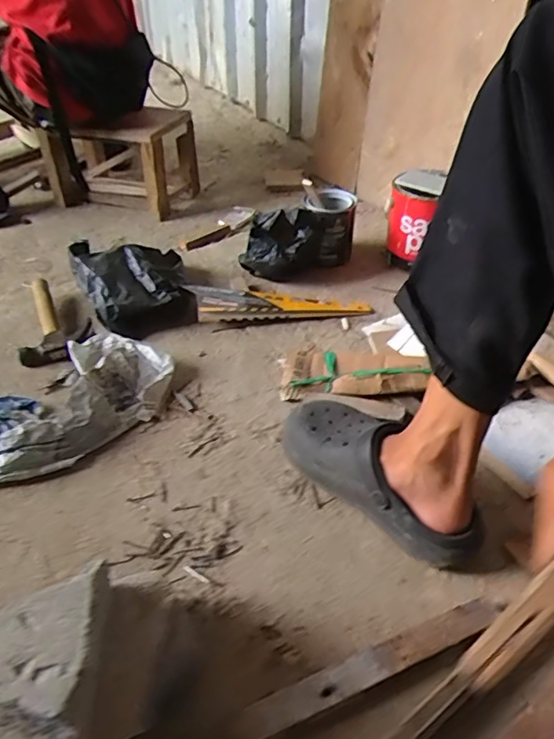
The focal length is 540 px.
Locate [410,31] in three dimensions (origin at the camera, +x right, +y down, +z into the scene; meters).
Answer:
(0.277, -0.705, 1.119)

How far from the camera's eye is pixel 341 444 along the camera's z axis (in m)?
0.641

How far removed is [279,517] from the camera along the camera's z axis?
2.144 feet

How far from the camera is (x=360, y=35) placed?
129.2 centimetres

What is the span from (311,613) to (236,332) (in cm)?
50.0

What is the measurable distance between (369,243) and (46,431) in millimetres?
782

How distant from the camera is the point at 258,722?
468 millimetres

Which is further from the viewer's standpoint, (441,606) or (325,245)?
(325,245)

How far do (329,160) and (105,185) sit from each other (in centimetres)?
59.8

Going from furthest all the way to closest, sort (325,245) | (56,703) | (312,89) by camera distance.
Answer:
(312,89), (325,245), (56,703)

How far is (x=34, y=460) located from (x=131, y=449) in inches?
4.75

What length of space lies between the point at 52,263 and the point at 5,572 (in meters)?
0.749

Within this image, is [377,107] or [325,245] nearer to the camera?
[325,245]

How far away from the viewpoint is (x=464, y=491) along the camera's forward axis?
558 millimetres

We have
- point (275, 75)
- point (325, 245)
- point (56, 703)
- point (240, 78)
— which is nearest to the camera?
point (56, 703)

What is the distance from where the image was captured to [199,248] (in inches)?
46.53

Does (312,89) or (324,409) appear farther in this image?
(312,89)

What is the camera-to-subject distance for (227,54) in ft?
7.031

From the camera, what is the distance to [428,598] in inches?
22.66

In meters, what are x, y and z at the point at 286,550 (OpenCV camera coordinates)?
(0.011, 0.209, 0.620)

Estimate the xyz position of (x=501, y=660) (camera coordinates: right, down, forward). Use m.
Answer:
(0.108, 0.141, 0.259)

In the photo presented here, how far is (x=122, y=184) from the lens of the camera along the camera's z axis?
140.2cm

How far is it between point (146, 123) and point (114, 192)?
0.200m
